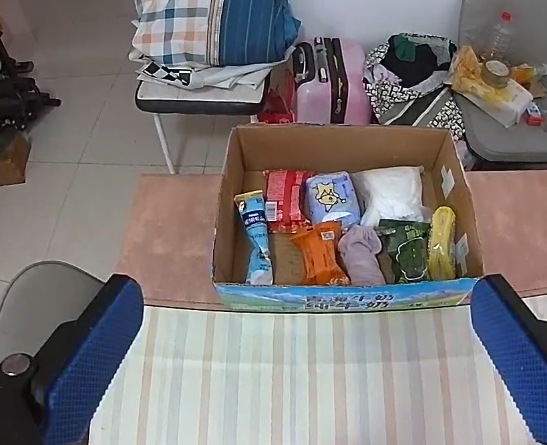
Operator: Depth to the orange packet at (318, 252), please. Answer in a sentence.
Robot: The depth is 56.3 centimetres.
Operator: Depth to the mauve cloth at (362, 252), please. Answer in a sentence.
Robot: The depth is 55.5 centimetres.
Operator: Depth to the pale blue packet at (332, 198), please. Answer in a sentence.
Robot: The depth is 62.1 centimetres.
Operator: Depth to the open cardboard box at (342, 147), please. Answer in a sentence.
Robot: The depth is 62.7 centimetres.
Operator: Depth to the striped tablecloth at (274, 406), please. Answer in a sentence.
Robot: The depth is 50.6 centimetres.
Operator: Depth to the surface at (222, 421), please. Answer in a sentence.
Robot: The depth is 49.8 centimetres.
Operator: Not the pixel distance, the real one: how far is the pale blue packet at (332, 198) from the white pouch at (393, 192)? Tell me briefly.
Robot: Roughly 9.4 centimetres.
Operator: Could you estimate how much farther the surface at (49, 149) is from the camera than the white pouch at (393, 192)? Answer in a sentence.
Robot: The surface at (49, 149) is farther by 113.9 centimetres.
